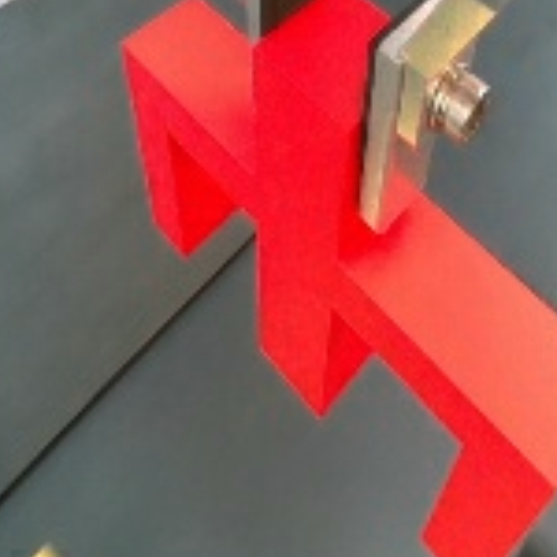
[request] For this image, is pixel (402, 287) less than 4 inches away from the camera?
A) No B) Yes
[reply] A
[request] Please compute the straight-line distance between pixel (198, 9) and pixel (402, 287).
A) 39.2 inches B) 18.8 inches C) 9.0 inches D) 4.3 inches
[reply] D
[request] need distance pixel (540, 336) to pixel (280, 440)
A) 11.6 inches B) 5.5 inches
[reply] A
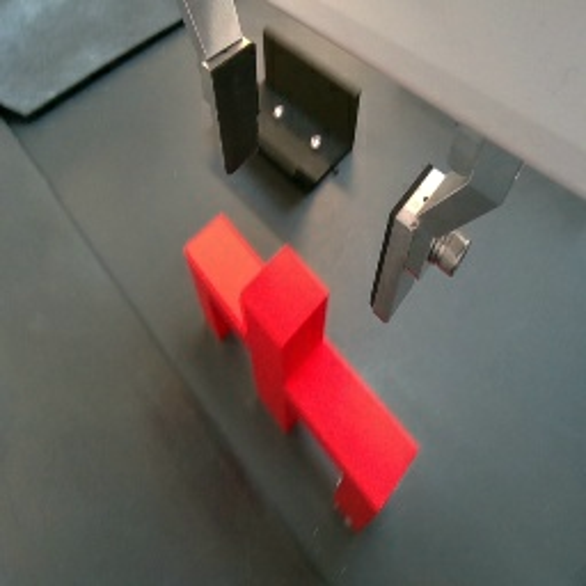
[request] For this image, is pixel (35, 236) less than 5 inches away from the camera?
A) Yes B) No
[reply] B
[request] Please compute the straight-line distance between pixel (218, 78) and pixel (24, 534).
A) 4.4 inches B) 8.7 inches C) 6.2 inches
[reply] C
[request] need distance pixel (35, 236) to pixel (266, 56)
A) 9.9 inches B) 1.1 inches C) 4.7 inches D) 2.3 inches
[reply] A
